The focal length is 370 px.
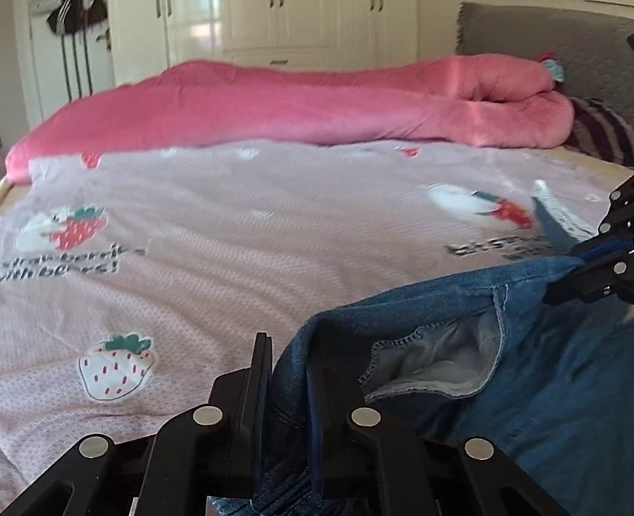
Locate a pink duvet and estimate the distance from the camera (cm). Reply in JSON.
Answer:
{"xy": [314, 104], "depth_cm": 68.5}

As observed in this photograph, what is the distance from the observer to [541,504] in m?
0.048

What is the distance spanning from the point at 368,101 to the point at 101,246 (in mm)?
580

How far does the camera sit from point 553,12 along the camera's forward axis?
4.161ft

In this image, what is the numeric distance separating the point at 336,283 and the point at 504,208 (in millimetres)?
308

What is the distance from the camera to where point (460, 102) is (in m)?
0.784

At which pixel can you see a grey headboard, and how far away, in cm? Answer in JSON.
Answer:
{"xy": [553, 39], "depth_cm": 128.5}

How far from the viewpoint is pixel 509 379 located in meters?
0.208

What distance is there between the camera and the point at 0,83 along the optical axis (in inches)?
69.96

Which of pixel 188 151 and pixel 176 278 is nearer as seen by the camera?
pixel 176 278

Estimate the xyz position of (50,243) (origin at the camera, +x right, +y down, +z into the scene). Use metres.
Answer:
(-0.338, -0.018, 0.380)

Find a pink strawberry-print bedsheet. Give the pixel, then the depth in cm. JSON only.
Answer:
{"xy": [178, 258], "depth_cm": 36.0}

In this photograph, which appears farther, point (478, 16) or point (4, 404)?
point (478, 16)

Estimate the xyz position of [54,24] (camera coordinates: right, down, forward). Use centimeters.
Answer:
(-210.9, -195.7, 198.3)

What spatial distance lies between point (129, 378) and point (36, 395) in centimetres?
7.7

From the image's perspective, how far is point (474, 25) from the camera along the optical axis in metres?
1.757

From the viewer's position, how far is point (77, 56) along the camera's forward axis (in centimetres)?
227.2

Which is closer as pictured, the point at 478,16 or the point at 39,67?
the point at 478,16

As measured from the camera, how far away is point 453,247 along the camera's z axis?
39.3cm

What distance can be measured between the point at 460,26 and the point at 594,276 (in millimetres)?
2382
